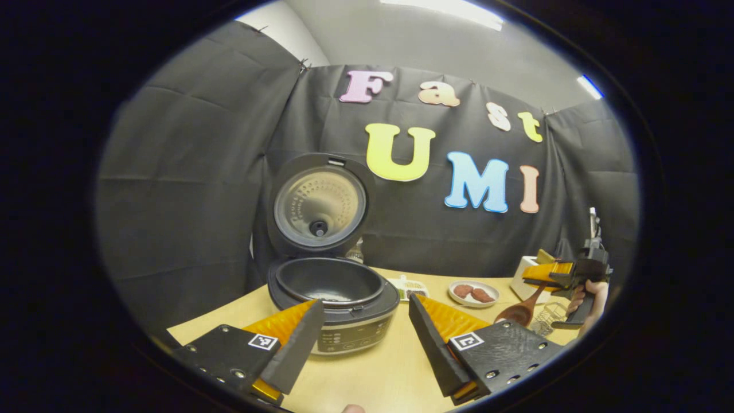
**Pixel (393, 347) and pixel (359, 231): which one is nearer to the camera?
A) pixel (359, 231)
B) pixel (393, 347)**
B

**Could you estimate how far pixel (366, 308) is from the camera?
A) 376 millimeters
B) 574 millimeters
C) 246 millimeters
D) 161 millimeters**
C

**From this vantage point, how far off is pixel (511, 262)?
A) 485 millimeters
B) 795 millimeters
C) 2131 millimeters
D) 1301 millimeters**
B

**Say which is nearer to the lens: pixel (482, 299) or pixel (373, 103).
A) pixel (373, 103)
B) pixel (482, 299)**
B

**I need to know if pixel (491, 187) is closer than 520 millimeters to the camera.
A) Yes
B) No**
B

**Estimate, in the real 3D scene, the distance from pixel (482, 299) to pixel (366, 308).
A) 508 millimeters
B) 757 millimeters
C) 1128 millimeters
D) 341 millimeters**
A

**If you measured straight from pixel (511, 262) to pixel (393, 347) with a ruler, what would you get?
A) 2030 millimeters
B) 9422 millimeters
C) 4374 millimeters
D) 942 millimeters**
D

